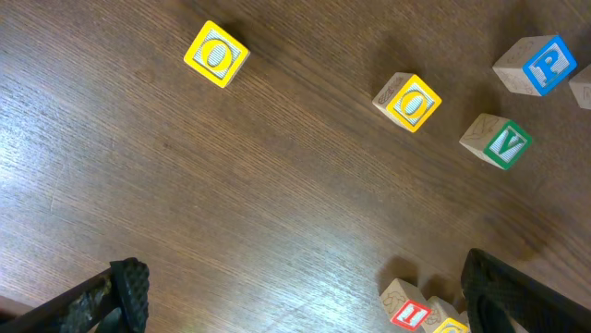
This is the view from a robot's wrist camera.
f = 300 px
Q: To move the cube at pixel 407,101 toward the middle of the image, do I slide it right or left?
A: left
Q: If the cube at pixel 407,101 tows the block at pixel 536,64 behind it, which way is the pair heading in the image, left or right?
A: left
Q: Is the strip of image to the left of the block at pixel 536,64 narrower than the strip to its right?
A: no
